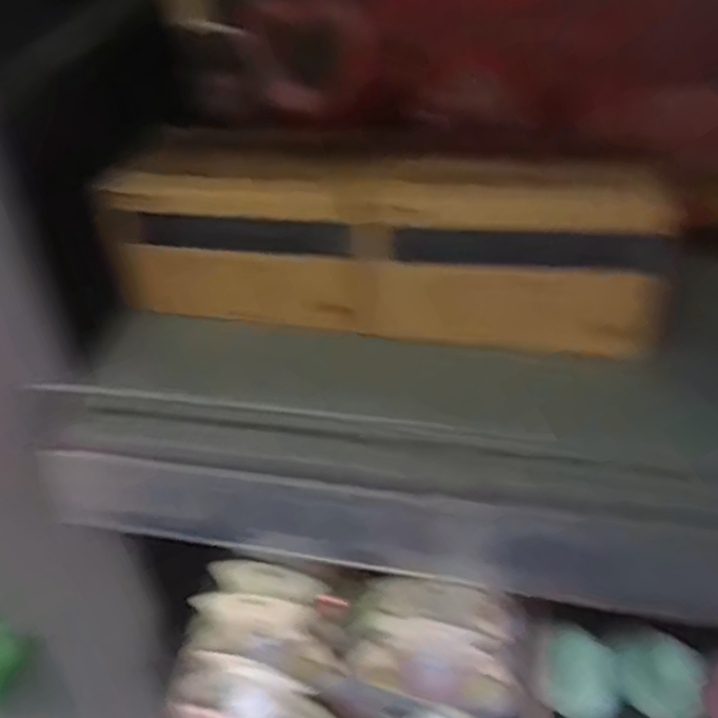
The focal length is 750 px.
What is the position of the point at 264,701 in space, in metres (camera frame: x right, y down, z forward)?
(-0.068, 0.244, 0.530)

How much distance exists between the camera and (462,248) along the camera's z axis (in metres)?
0.39

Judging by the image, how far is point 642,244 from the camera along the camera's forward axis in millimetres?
358

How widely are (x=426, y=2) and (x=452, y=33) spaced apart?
0.075ft

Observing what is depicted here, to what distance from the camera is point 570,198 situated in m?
0.37

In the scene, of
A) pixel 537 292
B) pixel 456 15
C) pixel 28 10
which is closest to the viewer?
pixel 537 292

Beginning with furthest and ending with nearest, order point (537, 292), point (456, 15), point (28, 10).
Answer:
point (28, 10), point (456, 15), point (537, 292)

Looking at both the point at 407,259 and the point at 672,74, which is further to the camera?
the point at 672,74

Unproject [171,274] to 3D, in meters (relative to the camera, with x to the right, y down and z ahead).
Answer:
(-0.111, -0.050, 0.436)

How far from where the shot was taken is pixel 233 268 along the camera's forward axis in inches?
16.84

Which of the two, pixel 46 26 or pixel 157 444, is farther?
pixel 46 26

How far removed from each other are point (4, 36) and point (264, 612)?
18.72 inches

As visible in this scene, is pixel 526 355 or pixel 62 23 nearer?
pixel 526 355

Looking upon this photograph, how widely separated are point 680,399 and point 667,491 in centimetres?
7.1

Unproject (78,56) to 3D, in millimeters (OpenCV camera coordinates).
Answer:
(-217, -234, 566)

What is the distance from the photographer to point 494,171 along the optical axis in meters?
0.39

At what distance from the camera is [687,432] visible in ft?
1.39

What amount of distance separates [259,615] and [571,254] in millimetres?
339

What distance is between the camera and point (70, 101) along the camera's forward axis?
57.7 centimetres

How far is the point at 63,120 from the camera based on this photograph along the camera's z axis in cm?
58.1

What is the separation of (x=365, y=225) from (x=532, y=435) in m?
0.14

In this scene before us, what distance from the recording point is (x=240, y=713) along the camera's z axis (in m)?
0.54

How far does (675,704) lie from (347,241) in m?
0.48
